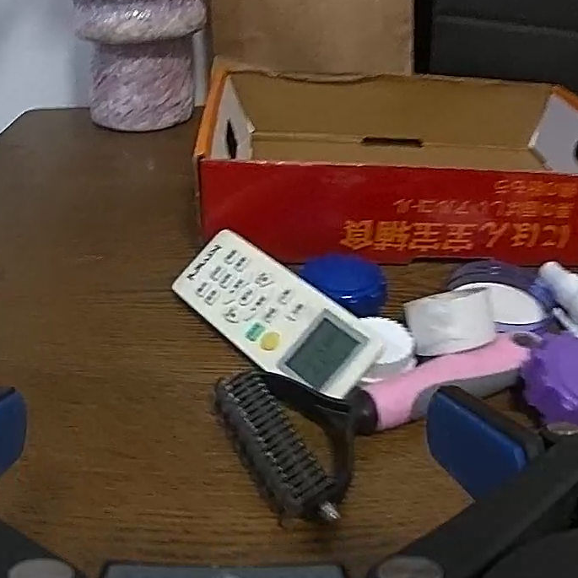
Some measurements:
Q1. open gripper how much for the white remote?
A1. Something like 1.9 inches.

Q2. Which is nearer in depth, the red cardboard box seen at (x=388, y=170) or the white remote?
A2. The white remote is in front.

Q3. how far away is the white remote seen at (x=289, y=330) from the red cardboard box seen at (x=388, y=170)
A3. Close to 4.7 inches.

